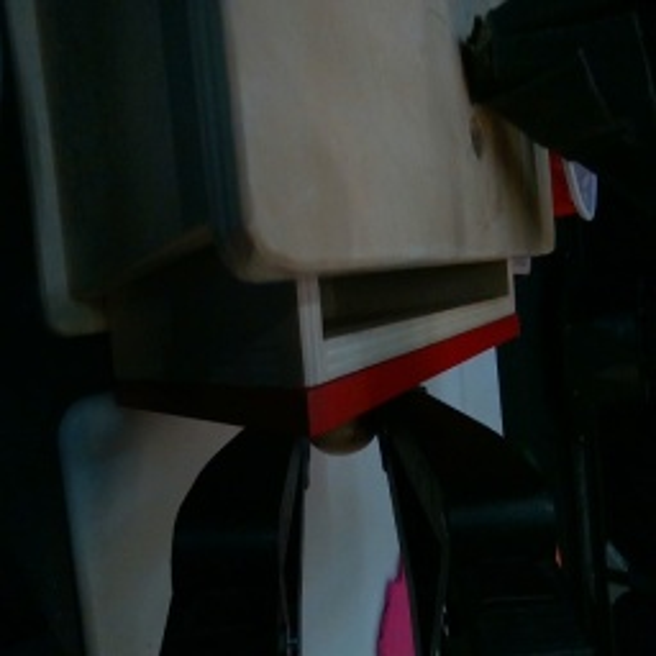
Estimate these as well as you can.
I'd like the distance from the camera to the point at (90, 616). Maybe 11.4 cm.
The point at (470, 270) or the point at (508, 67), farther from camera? The point at (470, 270) is deeper.
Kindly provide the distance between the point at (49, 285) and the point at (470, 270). Looks like 12.9 cm.
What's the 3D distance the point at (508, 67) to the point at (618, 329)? Around 45.2 cm, point to point.
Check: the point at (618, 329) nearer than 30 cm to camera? no
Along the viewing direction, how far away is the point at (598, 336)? It's roughly 46.2 cm from the lens.
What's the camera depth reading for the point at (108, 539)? About 11.8 cm from the camera.
